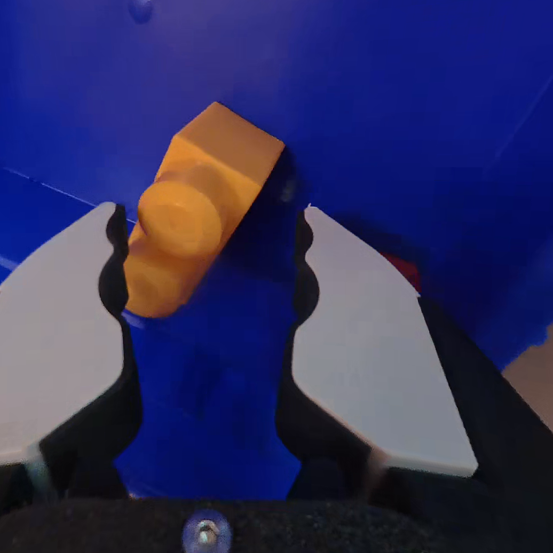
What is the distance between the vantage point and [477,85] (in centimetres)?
13.7

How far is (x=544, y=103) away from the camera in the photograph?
13.4cm

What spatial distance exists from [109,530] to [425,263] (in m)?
0.152

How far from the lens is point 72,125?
0.173 metres

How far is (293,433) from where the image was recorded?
78mm

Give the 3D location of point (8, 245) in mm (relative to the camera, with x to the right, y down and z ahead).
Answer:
(-112, -13, 164)

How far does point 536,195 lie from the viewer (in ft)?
0.408

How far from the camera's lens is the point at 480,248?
14.6 centimetres

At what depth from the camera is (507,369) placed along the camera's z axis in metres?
0.202

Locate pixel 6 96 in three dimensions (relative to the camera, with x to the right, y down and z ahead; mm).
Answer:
(-122, -82, 171)

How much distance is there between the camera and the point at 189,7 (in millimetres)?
138

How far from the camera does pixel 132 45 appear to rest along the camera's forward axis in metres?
0.148

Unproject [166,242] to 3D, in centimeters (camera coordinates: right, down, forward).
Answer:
(-3.5, -1.1, 12.8)
